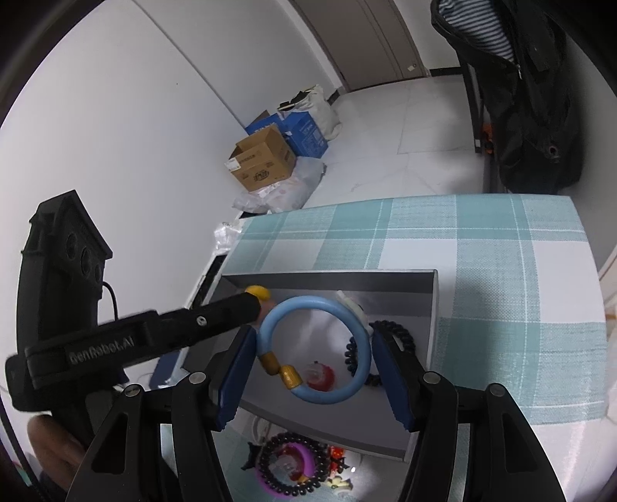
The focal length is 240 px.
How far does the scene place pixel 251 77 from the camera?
109.0cm

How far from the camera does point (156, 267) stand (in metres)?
0.837

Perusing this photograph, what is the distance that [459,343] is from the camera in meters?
0.137

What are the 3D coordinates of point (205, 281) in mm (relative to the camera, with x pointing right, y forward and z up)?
(-501, 1011, -61)

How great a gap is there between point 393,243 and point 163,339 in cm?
19.8

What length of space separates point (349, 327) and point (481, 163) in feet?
3.229

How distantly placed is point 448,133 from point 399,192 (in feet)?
1.634

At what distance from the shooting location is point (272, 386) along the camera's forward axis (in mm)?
183

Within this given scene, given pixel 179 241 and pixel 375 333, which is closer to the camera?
pixel 375 333

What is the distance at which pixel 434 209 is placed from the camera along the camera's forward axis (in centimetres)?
21.1

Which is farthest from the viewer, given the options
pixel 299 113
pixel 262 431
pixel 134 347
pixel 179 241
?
pixel 299 113

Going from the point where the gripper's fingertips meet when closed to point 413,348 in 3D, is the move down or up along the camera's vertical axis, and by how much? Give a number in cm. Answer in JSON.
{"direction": "down", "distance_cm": 1.9}

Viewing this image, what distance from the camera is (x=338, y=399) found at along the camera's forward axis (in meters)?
0.101

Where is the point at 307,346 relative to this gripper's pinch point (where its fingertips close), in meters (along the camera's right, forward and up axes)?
(-0.007, 0.065, -0.030)

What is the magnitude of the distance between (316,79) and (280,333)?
2249 millimetres

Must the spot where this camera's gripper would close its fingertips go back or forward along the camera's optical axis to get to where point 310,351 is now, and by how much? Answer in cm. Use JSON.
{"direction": "forward", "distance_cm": 6.1}

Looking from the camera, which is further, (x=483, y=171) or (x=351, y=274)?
(x=483, y=171)

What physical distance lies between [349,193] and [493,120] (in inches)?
29.09

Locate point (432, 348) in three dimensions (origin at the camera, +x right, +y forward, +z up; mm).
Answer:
(54, 96, -37)

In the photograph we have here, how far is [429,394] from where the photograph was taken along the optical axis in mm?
64

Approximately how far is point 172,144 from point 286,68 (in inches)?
45.55

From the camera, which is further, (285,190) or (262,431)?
(285,190)

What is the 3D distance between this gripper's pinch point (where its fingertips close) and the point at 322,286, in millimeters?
46

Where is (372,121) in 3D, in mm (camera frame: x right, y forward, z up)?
(368, 1286, 942)

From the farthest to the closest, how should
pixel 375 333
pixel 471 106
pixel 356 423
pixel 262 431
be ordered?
pixel 471 106, pixel 262 431, pixel 356 423, pixel 375 333

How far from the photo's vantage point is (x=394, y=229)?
8.75 inches

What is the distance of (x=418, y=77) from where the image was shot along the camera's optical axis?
1.494 meters
